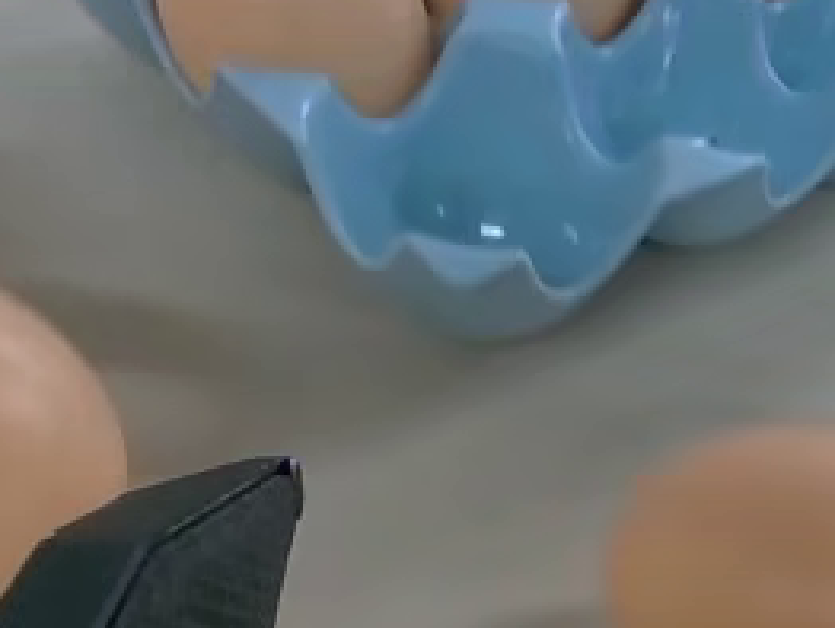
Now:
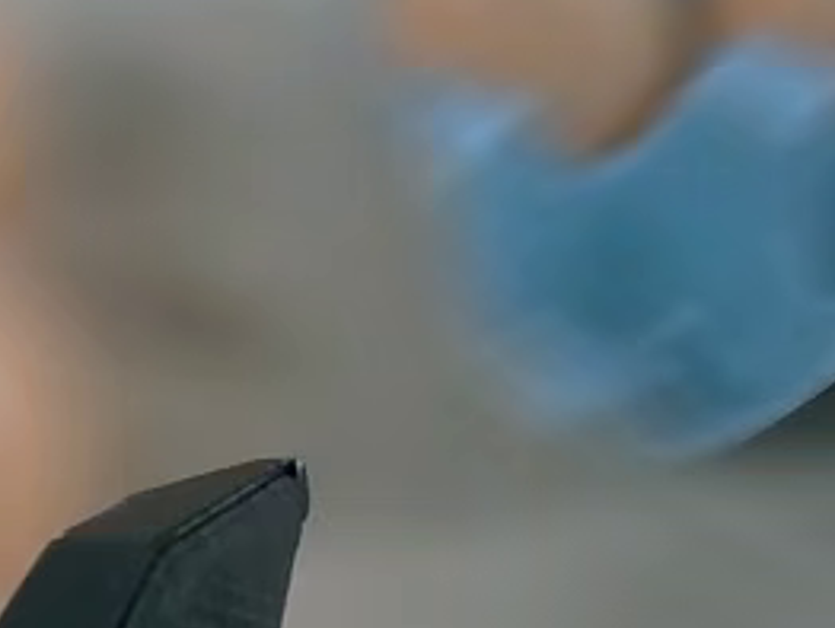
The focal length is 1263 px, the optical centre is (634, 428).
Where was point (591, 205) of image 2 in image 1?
[405, 148]
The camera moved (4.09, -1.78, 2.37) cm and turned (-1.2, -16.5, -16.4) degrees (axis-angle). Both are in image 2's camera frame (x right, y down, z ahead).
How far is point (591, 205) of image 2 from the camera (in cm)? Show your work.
In image 1: (405, 148)
Lens distortion: small
Corrected for the turn = (405, 148) rotated by (1.2, 16.5, 16.4) degrees = (859, 119)
Shift in x = 859 - 591 = 268 px
Pixels from centre = 859 - 634 = 225 px
Depth = (focal length * move right - pixels from centre * move ahead) / shift = (1263 * 4.09 - 225 * 2.37) / 268 = (5165.67 - 533.25) / 268 = 4632.42 / 268 = 17.3 cm
